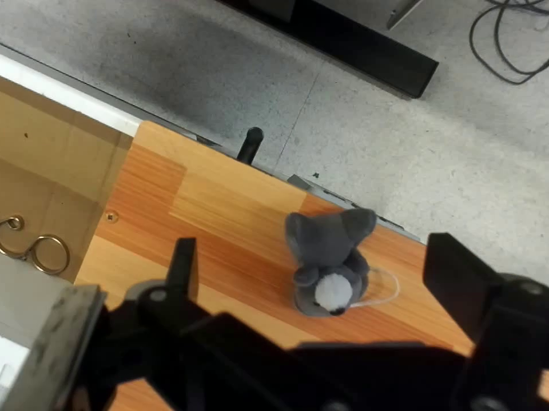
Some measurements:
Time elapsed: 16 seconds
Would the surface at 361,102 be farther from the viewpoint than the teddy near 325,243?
Yes
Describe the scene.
A small grey plush toy with a white patch and a pale string or tail lies on a wooden board, with black gripper parts in the foreground. Beyond the board is a speckled light grey floor with a dark bar-shaped object and a black cable. On the left, looped brass-coloured metal, possibly scissor handles, lies on a tan surface.
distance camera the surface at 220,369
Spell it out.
Eight centimetres
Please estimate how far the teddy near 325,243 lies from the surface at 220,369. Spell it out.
Fourteen centimetres
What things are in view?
Grey plush toy, wooden board, looped metal handles, black cable, dark bar, gripper
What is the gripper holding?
Nothing
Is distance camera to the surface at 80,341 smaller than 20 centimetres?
Yes
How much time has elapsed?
16 seconds
